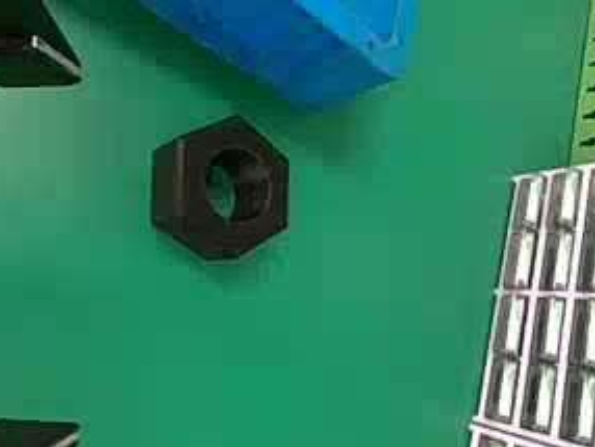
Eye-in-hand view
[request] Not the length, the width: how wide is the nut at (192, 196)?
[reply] Approx. 92 mm.
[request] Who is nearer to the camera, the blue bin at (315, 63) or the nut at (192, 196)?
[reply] The nut.
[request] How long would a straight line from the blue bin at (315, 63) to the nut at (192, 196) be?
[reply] Approx. 135 mm.
